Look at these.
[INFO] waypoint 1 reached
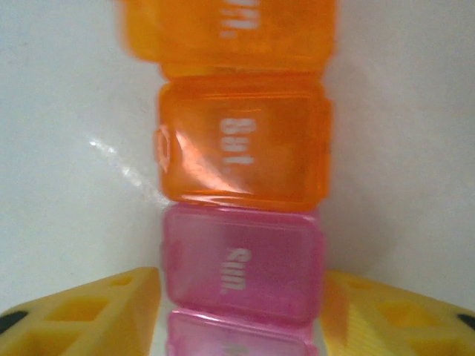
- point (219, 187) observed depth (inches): 2.6
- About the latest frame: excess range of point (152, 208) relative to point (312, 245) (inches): 1.2
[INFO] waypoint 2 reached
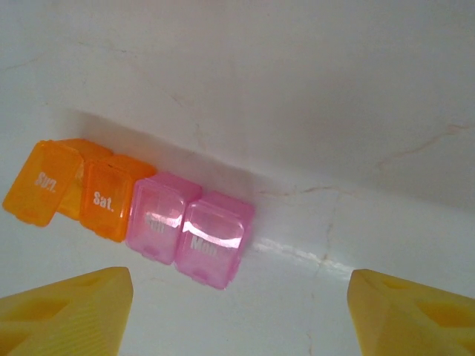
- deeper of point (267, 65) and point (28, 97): point (28, 97)
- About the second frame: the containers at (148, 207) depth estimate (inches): 5.5
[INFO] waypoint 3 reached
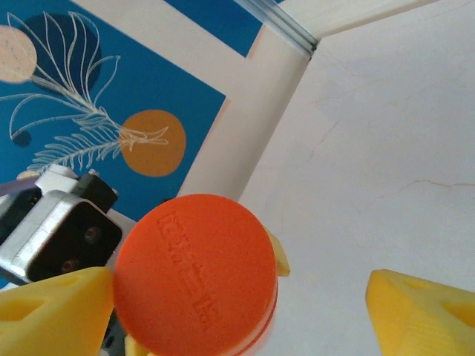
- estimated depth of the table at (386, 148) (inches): 16.8
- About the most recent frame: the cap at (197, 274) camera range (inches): 3.4
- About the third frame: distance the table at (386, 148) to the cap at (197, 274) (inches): 16.5
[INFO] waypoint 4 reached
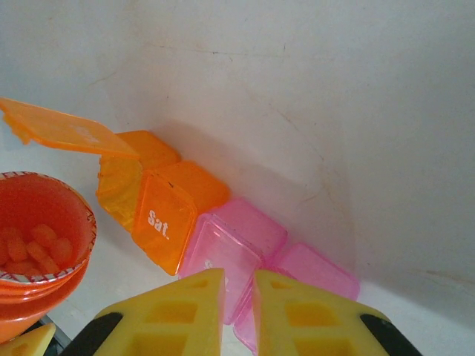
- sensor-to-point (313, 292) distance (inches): 2.9
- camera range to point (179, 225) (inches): 4.3
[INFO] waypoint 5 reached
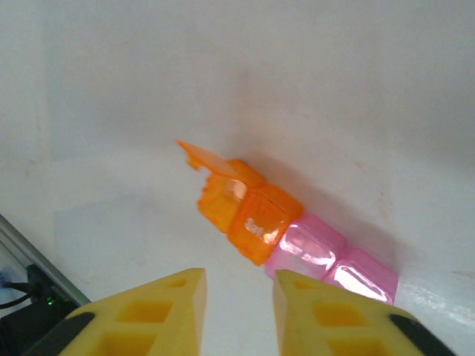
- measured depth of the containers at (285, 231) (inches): 5.9
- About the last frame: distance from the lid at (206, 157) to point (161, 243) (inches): 5.5
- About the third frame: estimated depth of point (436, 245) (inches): 12.6
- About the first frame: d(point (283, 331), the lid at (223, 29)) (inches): 2.8
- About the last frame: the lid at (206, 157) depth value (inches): 5.5
